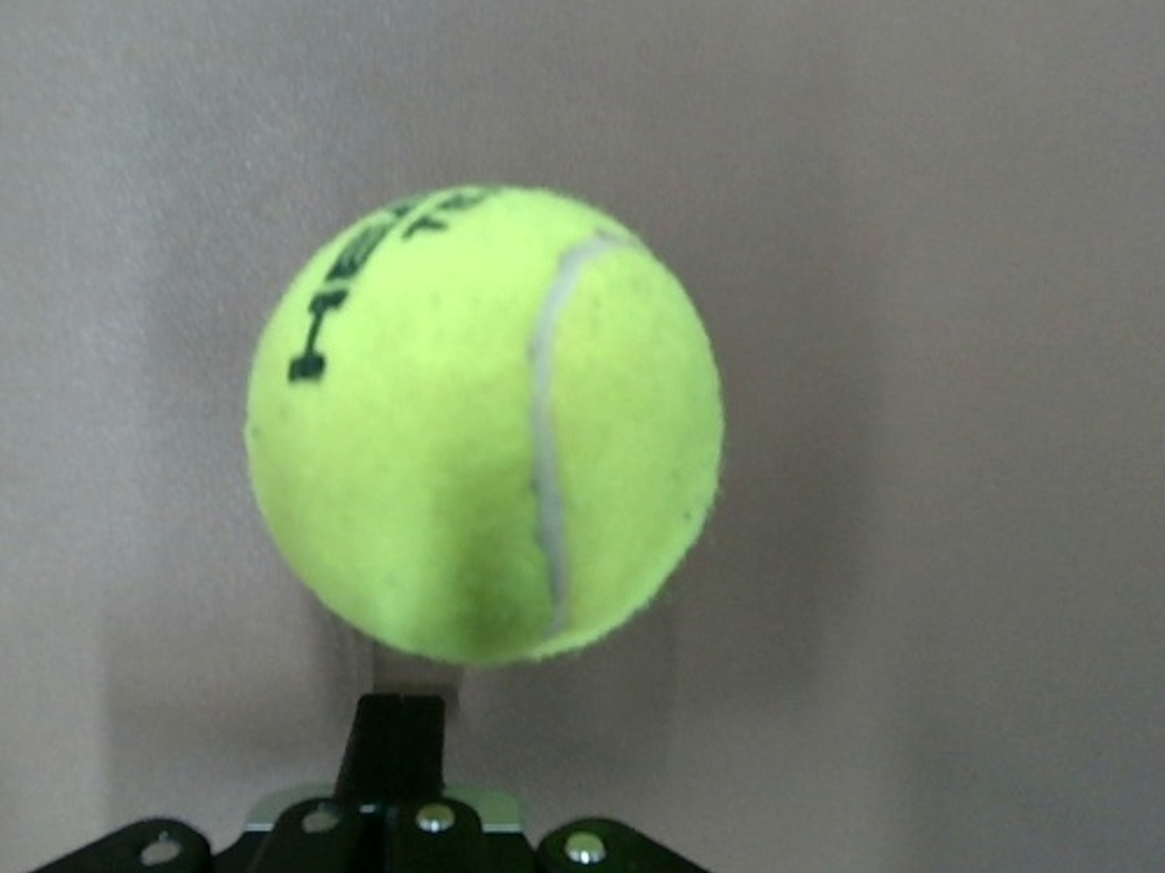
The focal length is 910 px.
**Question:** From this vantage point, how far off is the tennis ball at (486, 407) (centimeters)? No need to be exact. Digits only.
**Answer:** 10

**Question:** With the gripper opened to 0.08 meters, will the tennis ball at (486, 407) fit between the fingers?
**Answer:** Yep.

